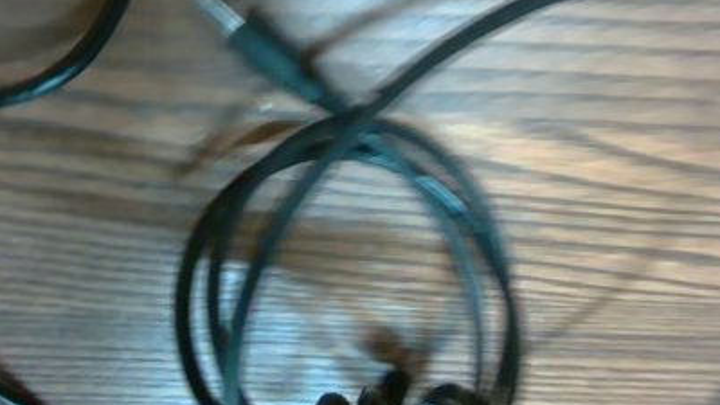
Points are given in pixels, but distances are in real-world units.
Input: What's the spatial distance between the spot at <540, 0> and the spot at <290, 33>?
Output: 67 millimeters
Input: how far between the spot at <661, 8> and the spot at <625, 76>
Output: 20 millimeters
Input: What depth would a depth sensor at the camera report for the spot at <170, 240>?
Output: 168 millimeters
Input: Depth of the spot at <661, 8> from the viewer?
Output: 162 millimeters
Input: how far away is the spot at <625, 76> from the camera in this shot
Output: 169 millimeters
